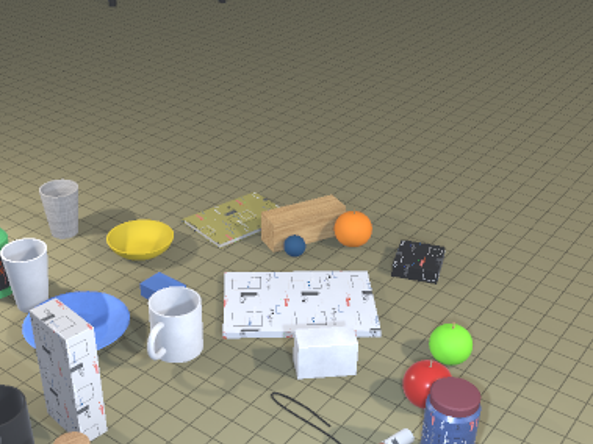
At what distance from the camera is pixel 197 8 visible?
283.8cm

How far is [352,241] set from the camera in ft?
4.900

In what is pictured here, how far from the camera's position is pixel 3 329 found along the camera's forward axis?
50.69 inches

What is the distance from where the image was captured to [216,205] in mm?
1649

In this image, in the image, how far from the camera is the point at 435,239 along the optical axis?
1.554m

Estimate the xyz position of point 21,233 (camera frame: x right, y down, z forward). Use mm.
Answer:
(-520, 22, 1539)

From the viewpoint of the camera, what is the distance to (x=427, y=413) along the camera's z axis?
1.013m

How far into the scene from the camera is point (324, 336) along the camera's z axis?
3.932ft

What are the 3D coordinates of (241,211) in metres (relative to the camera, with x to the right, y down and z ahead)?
(-0.107, -0.019, 1.611)

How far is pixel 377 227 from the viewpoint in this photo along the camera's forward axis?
1.589m

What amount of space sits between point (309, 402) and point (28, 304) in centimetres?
48.9

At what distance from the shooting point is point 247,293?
53.97 inches

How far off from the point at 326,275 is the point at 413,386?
0.337 m

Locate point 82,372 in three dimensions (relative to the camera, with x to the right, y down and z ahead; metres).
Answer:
(-0.270, 0.190, 1.027)
